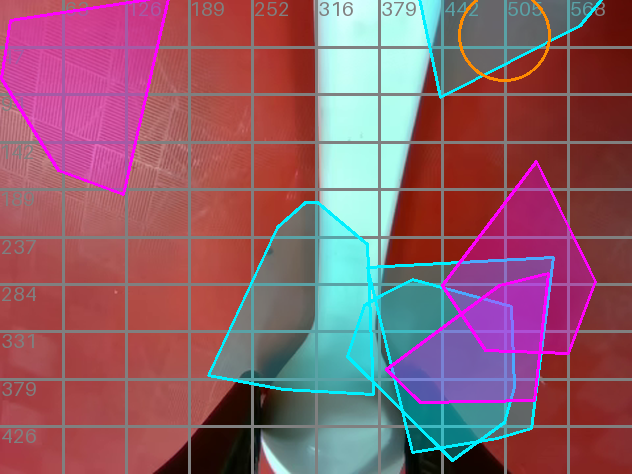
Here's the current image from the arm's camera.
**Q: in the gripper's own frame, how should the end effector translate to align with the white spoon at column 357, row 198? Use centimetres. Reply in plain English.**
Shift it 0.5 cm right and 4.5 cm up.

